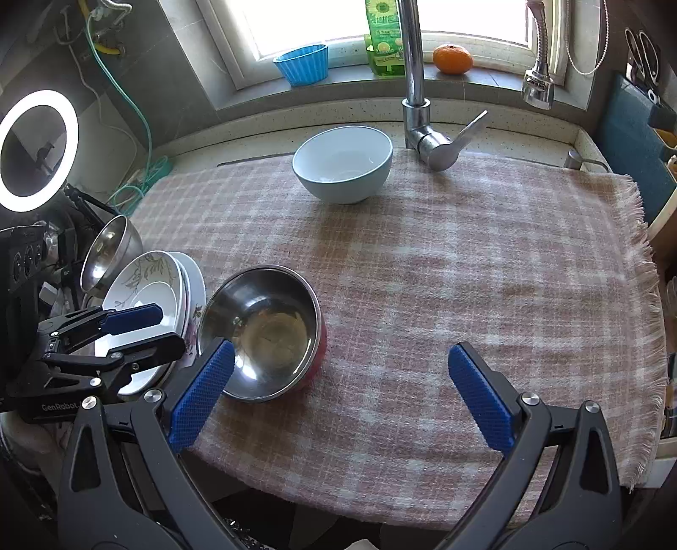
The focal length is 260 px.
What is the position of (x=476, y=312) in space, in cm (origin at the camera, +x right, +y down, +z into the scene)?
(12.2, 4.1, 20.8)

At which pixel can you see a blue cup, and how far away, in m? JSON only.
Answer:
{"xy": [302, 63], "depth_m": 0.367}

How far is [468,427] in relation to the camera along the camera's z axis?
16.4 cm

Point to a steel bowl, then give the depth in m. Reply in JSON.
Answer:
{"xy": [262, 329], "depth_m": 0.228}

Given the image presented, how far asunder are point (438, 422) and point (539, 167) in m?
0.349

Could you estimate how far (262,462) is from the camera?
18.0cm

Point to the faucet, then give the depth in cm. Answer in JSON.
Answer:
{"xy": [412, 63], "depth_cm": 21.9}

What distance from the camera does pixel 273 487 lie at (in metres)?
0.166

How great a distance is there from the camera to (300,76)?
1.310 ft

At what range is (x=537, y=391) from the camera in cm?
15.8

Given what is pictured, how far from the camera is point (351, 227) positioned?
11.00 inches

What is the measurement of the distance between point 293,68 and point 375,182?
1.102 ft

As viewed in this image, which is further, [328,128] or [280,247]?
[328,128]

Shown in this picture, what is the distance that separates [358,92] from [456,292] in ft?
1.302

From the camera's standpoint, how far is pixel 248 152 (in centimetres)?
48.3

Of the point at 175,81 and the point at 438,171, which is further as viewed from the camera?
the point at 175,81

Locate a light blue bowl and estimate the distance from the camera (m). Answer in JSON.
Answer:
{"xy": [343, 169], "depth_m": 0.302}

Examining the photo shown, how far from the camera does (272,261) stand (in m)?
0.277

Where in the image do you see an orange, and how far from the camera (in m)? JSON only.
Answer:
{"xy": [451, 58], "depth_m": 0.309}

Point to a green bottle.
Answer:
(382,38)

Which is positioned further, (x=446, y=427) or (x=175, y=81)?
(x=175, y=81)

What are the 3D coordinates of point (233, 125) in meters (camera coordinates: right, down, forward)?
(-0.244, -0.324, 0.500)

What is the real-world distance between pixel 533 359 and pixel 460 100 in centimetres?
42.0
